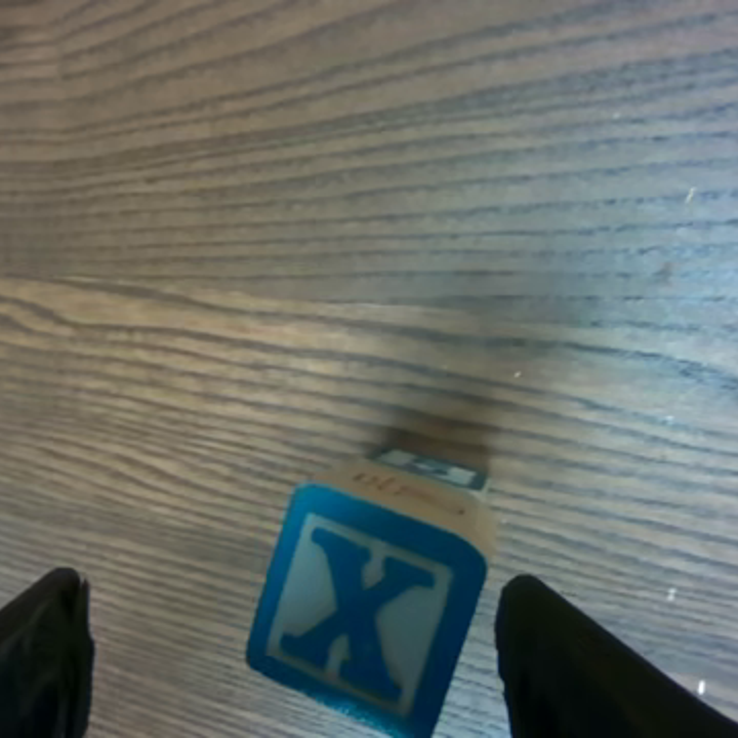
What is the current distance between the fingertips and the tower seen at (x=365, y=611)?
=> 0.009m
